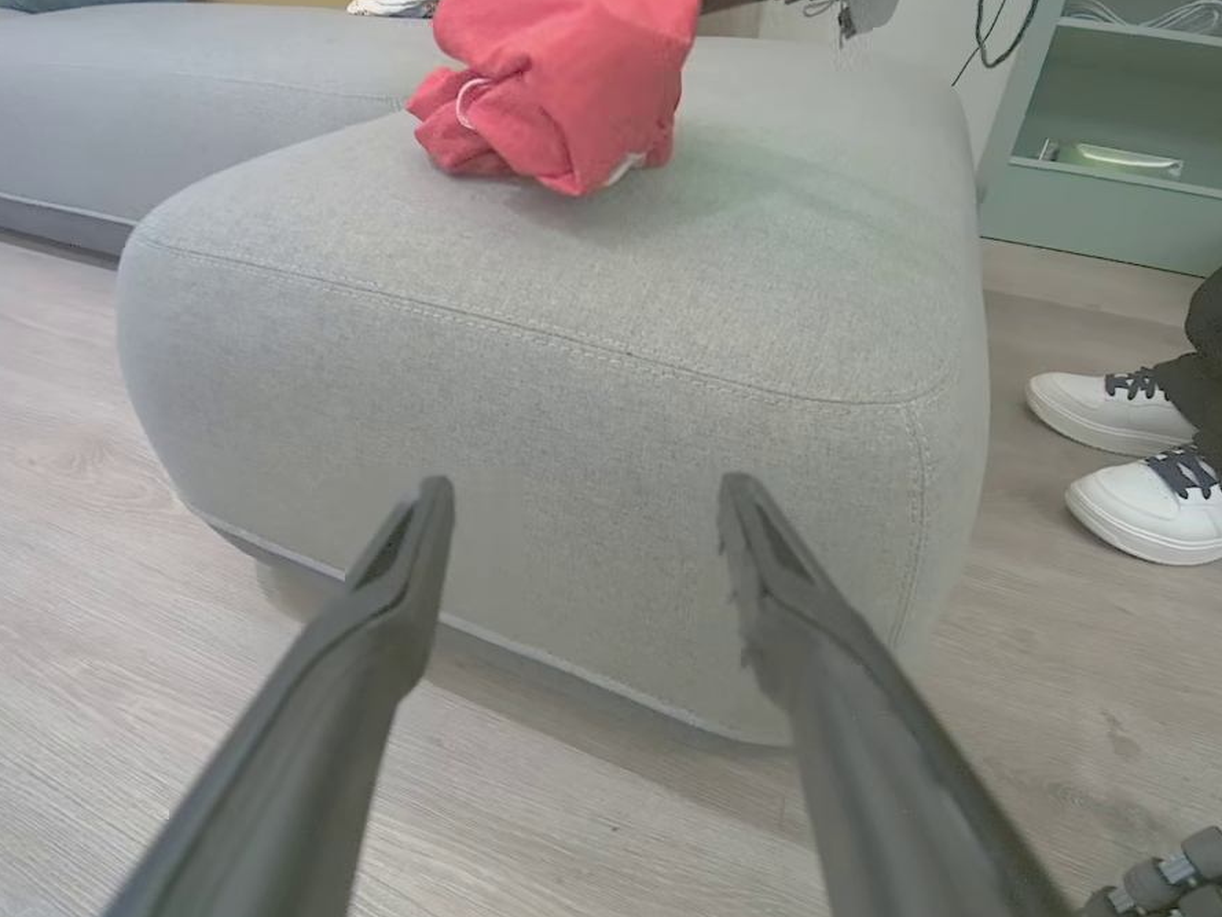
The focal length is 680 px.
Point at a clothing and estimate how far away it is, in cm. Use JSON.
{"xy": [556, 62], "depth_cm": 31.8}
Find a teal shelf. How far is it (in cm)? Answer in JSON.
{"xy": [1130, 215], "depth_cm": 133.6}
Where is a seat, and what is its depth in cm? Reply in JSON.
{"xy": [583, 312], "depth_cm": 33.2}
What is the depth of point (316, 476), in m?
0.421
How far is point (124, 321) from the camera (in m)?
0.442
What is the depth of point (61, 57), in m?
0.959
